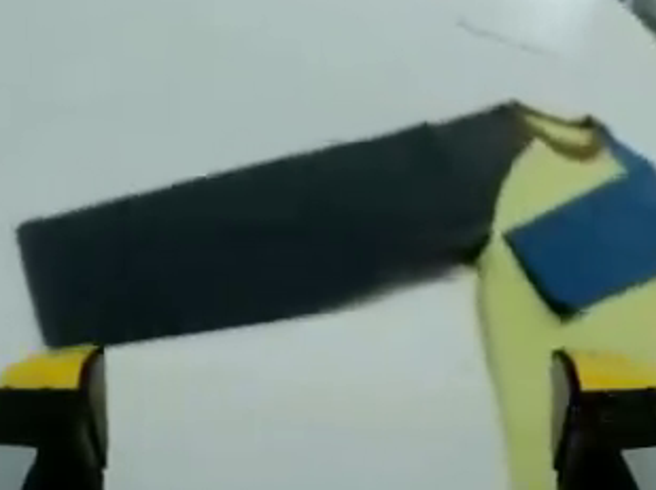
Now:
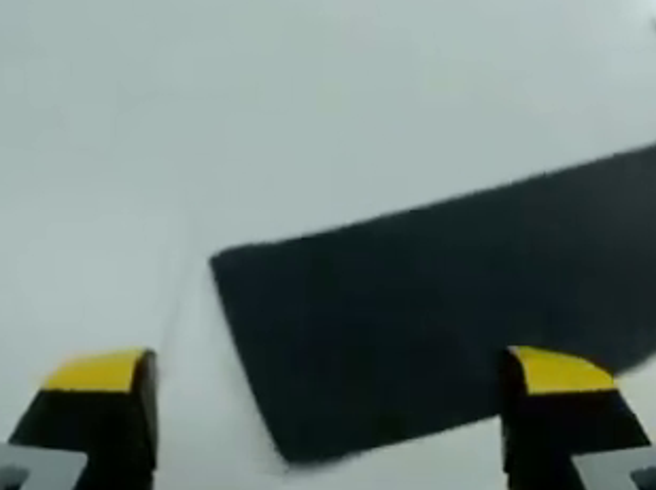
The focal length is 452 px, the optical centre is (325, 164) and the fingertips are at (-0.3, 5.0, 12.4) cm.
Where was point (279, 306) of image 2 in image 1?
[68, 270]
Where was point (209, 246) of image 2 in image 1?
[23, 225]
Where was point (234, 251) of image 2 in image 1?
[32, 223]
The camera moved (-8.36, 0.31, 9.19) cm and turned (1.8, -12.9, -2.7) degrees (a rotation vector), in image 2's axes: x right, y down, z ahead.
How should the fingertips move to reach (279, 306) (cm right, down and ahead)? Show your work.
In image 1: (68, 270)
Lens distortion: too large to triangulate
Depth by eye ≈ 16.2 cm
Right of the camera ≈ -1.7 cm
Down from the camera ≈ 5.3 cm
From the fingertips = (right, down, depth) − fingertips = (-1.7, 5.3, 16.2) − (-0.3, 5.0, 12.4) = (-1.4, 0.3, 3.8) cm
Between the fingers? no
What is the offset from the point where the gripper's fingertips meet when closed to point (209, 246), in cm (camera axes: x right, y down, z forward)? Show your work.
In image 1: (23, 225)
Lens distortion: too large to triangulate
Depth by eye ≈ 17.6 cm
Right of the camera ≈ -4.7 cm
Down from the camera ≈ 3.3 cm
From the fingertips = (right, down, depth) − fingertips = (-4.7, 3.3, 17.6) − (-0.3, 5.0, 12.4) = (-4.4, -1.7, 5.2) cm
Between the fingers? no
